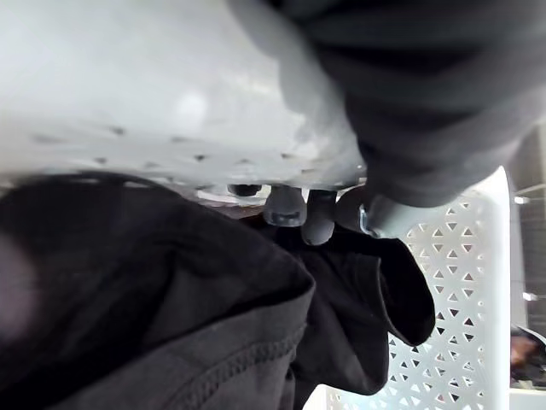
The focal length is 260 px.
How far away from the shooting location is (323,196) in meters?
0.124

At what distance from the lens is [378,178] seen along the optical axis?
2.79 inches

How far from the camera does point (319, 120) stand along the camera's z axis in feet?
0.203

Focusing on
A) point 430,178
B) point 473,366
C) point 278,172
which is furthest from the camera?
point 473,366

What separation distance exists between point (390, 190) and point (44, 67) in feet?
0.246

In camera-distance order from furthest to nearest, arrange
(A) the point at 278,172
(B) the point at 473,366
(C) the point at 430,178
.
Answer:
1. (B) the point at 473,366
2. (A) the point at 278,172
3. (C) the point at 430,178

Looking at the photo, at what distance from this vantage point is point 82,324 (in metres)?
0.061

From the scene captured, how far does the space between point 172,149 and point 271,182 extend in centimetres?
4.0

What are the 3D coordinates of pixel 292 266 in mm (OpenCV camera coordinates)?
(5, 21, 97)

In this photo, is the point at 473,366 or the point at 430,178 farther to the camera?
the point at 473,366

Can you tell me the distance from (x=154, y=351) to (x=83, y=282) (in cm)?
2.5

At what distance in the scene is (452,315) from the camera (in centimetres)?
18.1

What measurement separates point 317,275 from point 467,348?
115 millimetres

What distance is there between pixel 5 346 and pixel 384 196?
0.096 metres

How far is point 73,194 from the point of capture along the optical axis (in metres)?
0.063

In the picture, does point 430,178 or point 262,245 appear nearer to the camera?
point 430,178

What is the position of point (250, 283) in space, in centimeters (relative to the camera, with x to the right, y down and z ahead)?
(-1.0, 2.4, 8.6)

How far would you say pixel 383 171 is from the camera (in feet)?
0.216

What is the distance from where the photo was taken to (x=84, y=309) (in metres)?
0.063

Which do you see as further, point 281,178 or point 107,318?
point 281,178

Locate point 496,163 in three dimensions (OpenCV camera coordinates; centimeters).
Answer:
(4.5, -1.0, 5.4)

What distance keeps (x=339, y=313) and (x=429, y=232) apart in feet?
0.285

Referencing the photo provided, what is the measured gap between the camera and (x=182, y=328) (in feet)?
0.228
